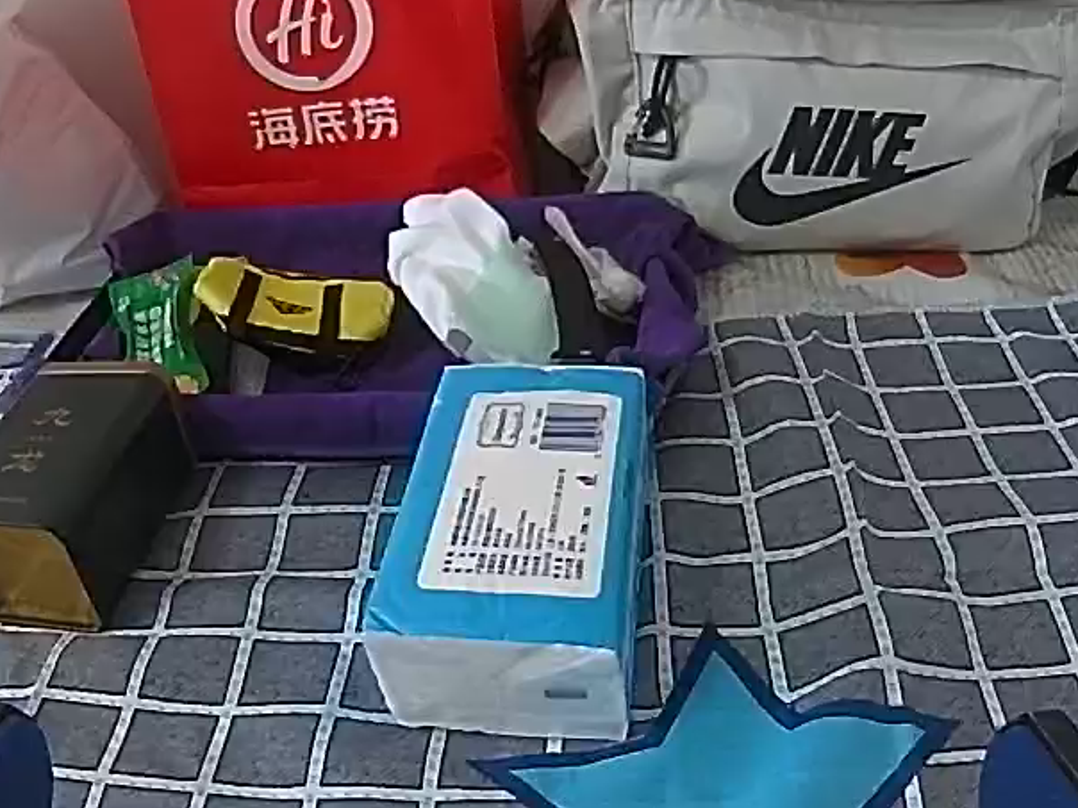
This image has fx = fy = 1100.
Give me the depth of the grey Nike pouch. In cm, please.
~60.5 cm.
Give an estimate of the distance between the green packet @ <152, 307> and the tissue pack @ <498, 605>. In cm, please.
~33.8 cm.
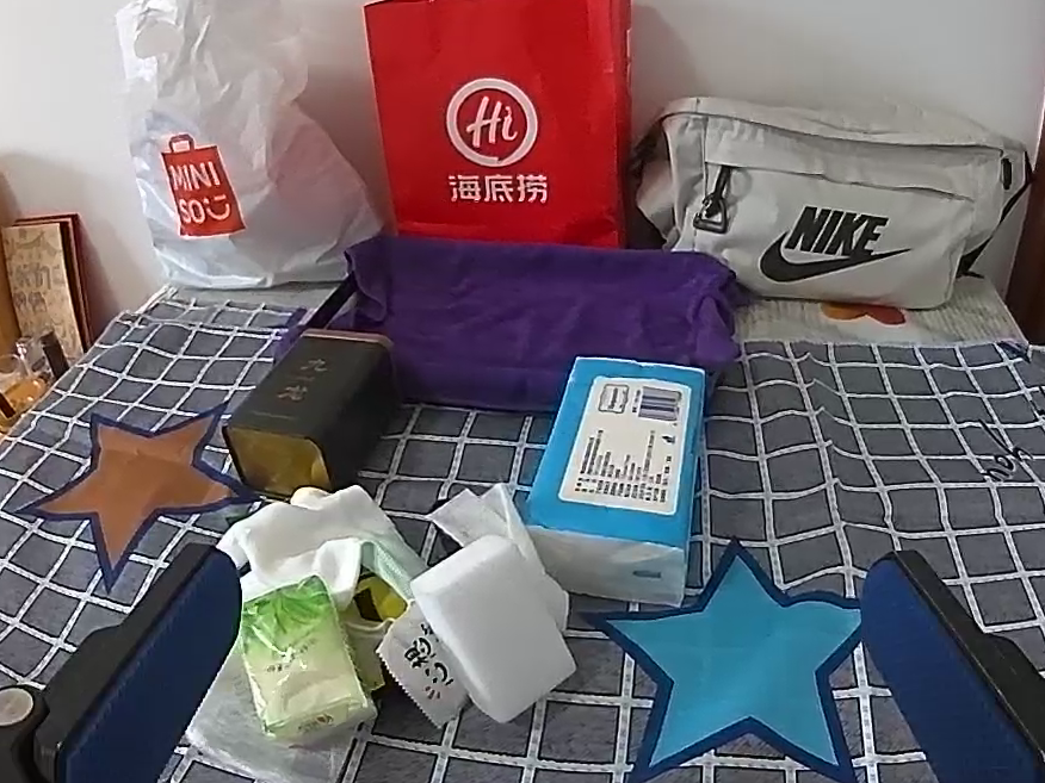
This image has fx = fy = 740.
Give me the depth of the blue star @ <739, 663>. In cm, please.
~35.2 cm.
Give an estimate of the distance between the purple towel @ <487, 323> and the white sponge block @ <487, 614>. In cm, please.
~35.2 cm.
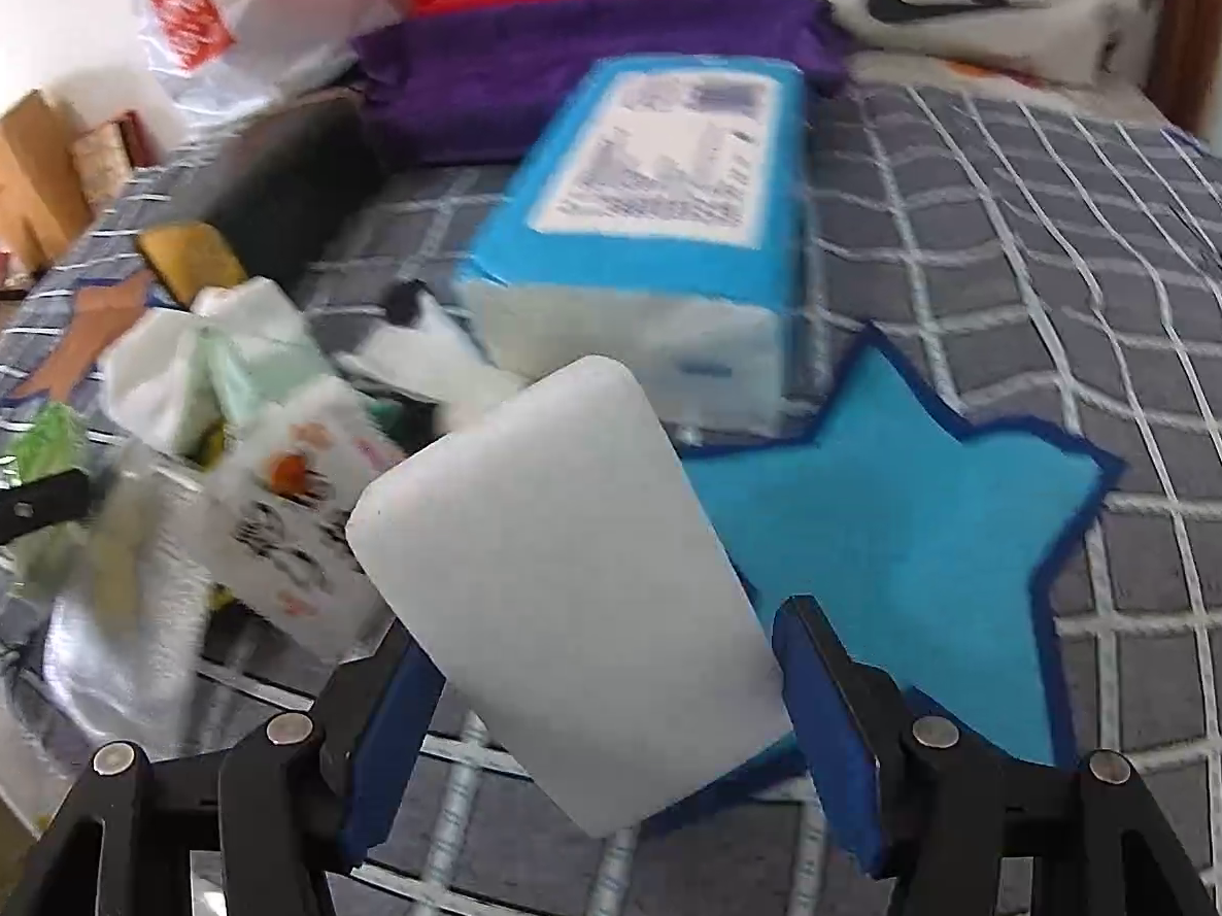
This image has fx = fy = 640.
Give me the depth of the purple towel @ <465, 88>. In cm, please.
~37.7 cm.
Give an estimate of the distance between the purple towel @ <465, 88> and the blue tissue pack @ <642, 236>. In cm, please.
~30.2 cm.
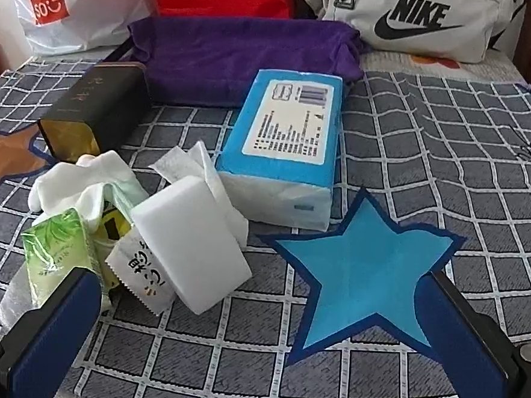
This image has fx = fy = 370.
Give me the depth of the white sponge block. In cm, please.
~22.2 cm.
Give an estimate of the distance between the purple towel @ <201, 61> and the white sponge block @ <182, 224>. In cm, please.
~34.9 cm.
